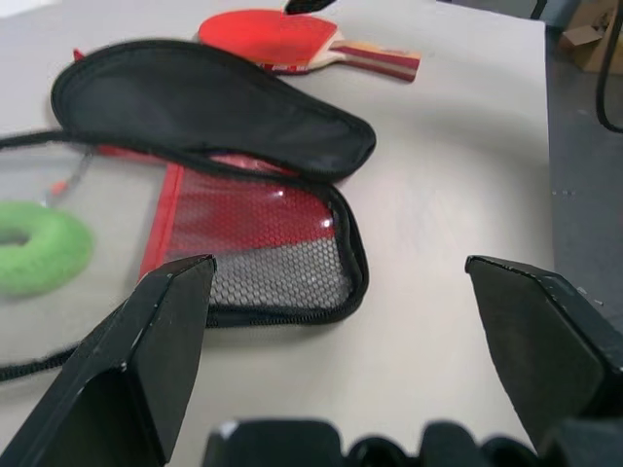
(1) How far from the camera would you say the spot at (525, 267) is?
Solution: 0.086 meters.
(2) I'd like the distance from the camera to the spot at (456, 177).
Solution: 0.329 meters.
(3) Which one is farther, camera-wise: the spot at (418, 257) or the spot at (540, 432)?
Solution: The spot at (418, 257).
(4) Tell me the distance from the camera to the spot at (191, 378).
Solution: 0.081 meters.
